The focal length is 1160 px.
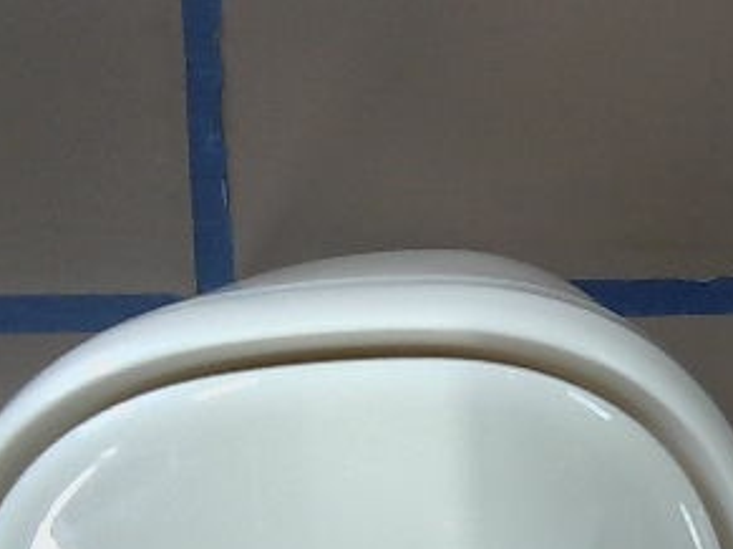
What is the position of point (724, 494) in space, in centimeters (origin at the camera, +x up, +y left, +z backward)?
(-3.1, -5.1, -16.0)

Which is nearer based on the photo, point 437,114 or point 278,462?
point 278,462

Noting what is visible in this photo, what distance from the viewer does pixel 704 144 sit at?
287 millimetres

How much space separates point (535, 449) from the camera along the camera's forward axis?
0.159 metres

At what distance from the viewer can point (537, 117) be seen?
0.953 ft

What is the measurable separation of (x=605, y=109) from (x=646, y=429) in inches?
5.70

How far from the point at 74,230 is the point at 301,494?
0.530 ft

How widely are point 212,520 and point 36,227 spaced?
16.1cm

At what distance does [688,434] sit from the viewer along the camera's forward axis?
0.160 meters

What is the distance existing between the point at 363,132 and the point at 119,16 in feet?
0.215

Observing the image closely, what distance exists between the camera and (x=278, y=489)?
164 millimetres

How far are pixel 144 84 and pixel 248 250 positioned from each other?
4.8 centimetres

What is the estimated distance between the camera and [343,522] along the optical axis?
16.4 centimetres

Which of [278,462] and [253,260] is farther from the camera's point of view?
[253,260]

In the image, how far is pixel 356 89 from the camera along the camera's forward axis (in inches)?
11.59

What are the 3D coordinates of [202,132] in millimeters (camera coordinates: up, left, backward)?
(35, 40, -299)

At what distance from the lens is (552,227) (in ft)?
0.961

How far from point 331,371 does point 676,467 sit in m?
0.050

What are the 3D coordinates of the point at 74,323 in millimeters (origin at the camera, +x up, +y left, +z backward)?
(-13, 74, -309)

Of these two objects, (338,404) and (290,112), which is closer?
(338,404)

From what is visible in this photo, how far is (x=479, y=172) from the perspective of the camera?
0.293 meters
